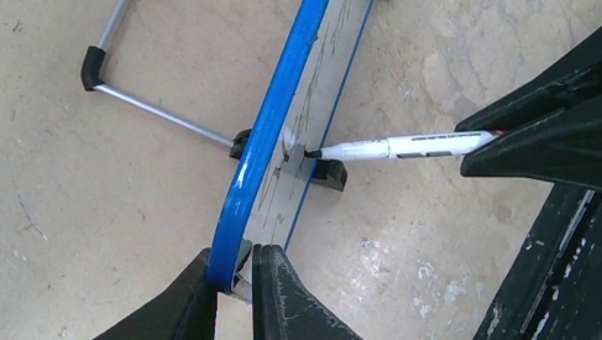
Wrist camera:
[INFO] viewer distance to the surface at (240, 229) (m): 0.112
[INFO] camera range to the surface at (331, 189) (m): 0.346
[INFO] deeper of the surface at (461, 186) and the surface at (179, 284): surface at (461, 186)
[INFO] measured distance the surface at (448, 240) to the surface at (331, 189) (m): 0.089
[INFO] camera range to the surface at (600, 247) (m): 0.396
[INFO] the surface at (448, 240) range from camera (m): 0.365
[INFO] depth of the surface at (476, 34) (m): 0.402
